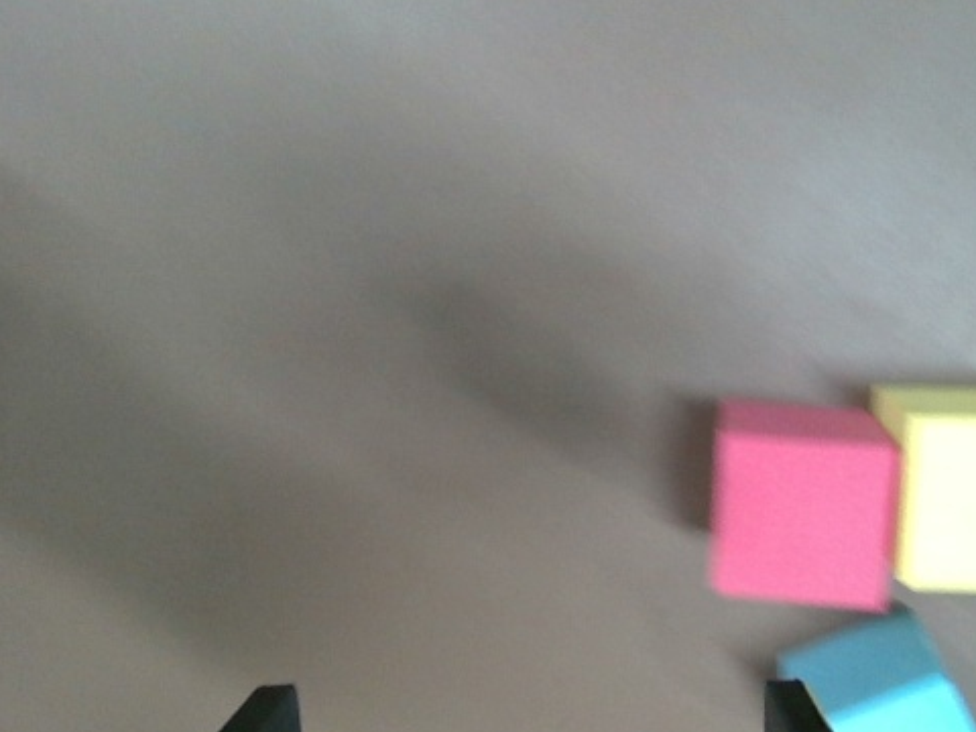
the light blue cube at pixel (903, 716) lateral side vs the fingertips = Right
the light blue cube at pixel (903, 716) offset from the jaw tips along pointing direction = 4.4 inches
